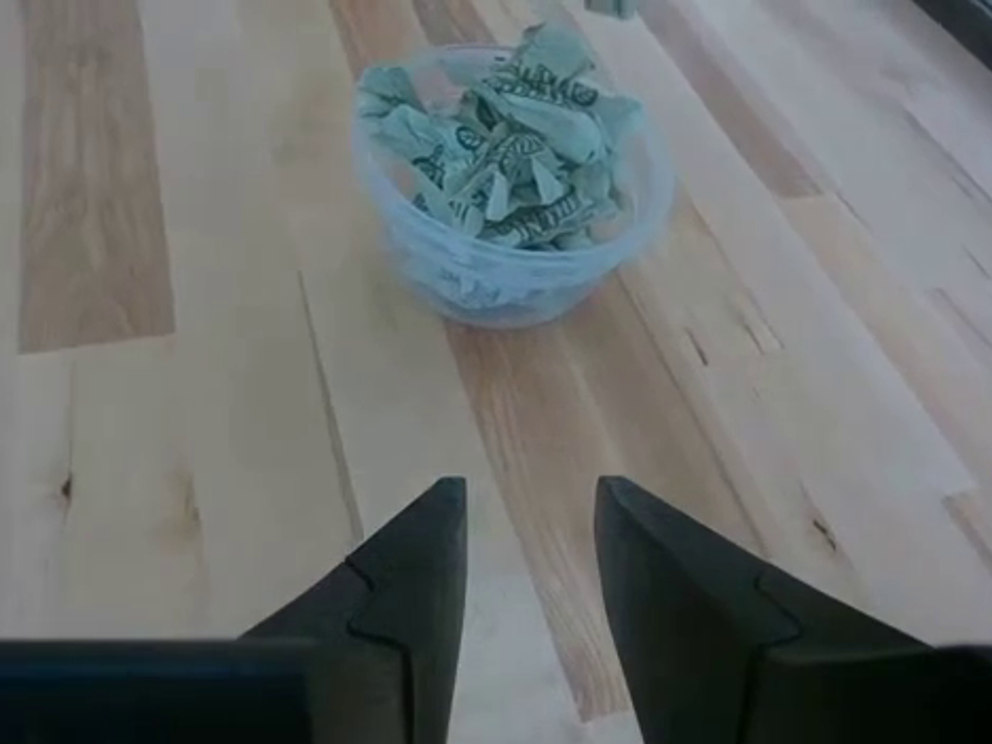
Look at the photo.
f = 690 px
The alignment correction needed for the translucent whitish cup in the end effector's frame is 2 mm left and 11 mm up.
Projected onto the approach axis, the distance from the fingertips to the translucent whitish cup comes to 109 mm.
